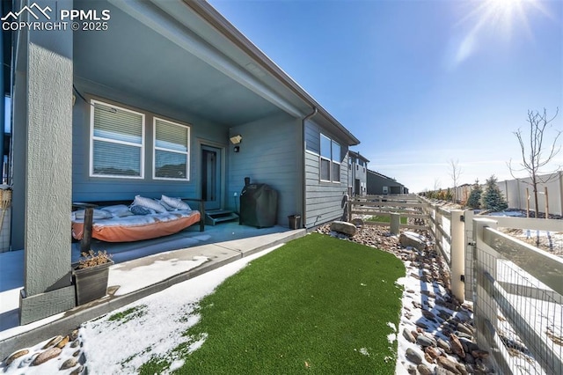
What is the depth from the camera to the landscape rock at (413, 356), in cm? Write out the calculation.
Edge pixels: (405, 351), (422, 362)
Actual span across the view ≈ 14.5 cm
Apparent span = √((422 - 405)² + (362 - 351)²) = 20 px
Focal length ≈ 200 px
Distance from the camera = focal length × actual span / apparent span = 200 × 14.5 / 20 = 145.0 cm
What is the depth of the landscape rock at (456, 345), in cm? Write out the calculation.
Edge pixels: (450, 333), (463, 357)
Actual span across the view ≈ 21.2 cm
Apparent span = √((463 - 450)² + (357 - 333)²) = 27 px
Distance from the camera = focal length × actual span / apparent span = 200 × 21.2 / 27 = 157.0 cm
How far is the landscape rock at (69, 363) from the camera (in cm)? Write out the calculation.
Edge pixels: (59, 368), (77, 360)
Actual span across the view ≈ 12.4 cm
Apparent span = √((77 - 59)² + (368 - 360)²) = 20 px
Distance from the camera = focal length × actual span / apparent span = 200 × 12.4 / 20 = 124.0 cm
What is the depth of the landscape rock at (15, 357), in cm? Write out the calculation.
Edge pixels: (4, 364), (28, 349)
Actual span across the view ≈ 17.9 cm
Apparent span = √((28 - 4)² + (364 - 349)²) = 28 px
Distance from the camera = focal length × actual span / apparent span = 200 × 17.9 / 28 = 127.9 cm
